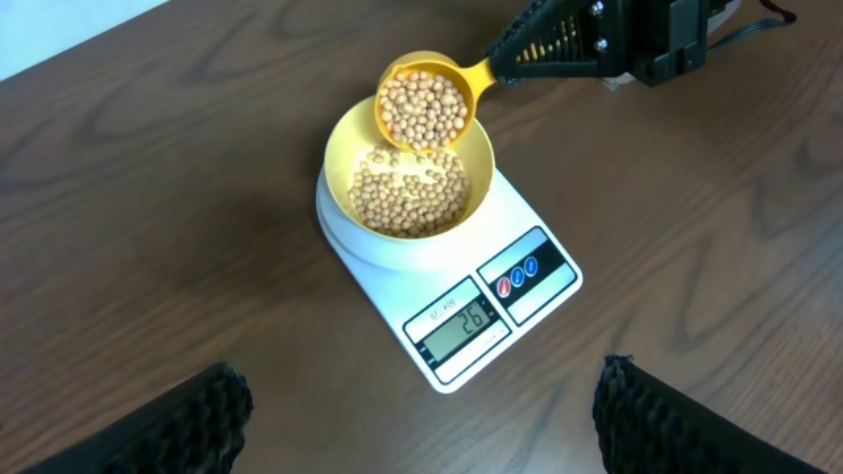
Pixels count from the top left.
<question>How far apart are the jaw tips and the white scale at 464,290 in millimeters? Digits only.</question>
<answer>243</answer>
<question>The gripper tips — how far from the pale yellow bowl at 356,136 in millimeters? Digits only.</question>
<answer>261</answer>
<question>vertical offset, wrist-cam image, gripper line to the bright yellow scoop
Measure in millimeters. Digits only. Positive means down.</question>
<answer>-43</answer>
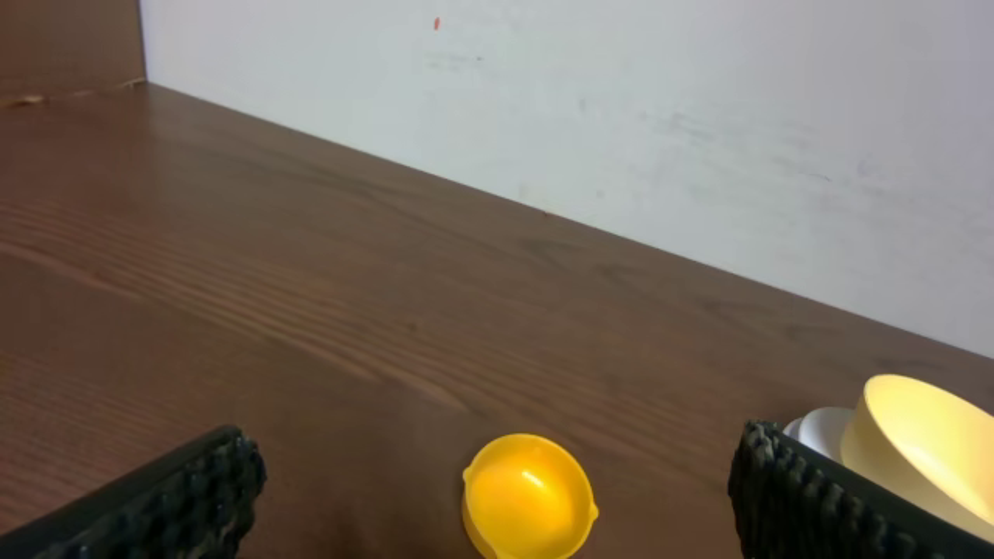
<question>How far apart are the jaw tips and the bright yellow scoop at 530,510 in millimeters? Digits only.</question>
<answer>190</answer>
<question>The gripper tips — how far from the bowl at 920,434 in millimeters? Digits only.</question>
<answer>369</answer>
